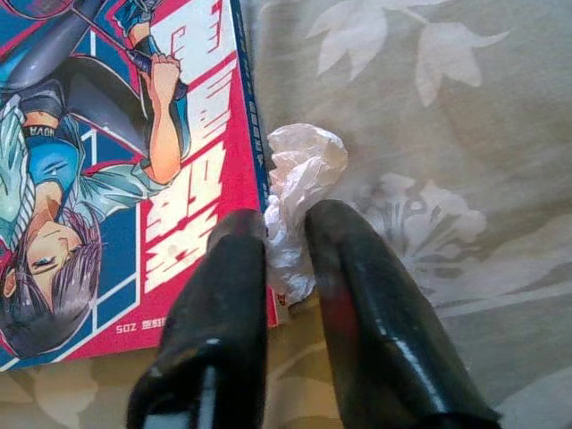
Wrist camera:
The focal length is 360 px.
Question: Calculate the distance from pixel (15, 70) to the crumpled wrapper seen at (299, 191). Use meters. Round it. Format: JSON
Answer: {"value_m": 0.16}

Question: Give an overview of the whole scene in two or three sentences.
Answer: A comic-style book with a dark-haired character on its red and blue cover lies at the left on a beige surface with a pale leaf and flower pattern. Beside it, a crumpled, translucent whitish piece of plastic sits between two dark gripper fingers reaching in from the bottom.

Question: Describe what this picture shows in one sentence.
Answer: Two black gripper fingers are positioned around a crumpled, whitish piece of thin plastic next to a colorful illustrated book.

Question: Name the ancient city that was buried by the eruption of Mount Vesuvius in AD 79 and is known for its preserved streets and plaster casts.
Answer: The city was Pompeii.

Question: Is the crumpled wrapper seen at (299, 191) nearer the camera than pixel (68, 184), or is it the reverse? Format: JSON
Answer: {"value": "crumpled wrapper seen at (299, 191)"}

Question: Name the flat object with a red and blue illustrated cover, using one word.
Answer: Book

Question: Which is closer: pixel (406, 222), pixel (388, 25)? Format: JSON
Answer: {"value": "pixel (406, 222)"}

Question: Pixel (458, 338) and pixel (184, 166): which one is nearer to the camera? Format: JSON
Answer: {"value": "pixel (458, 338)"}

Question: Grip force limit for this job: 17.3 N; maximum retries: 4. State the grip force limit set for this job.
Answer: 17.3 N

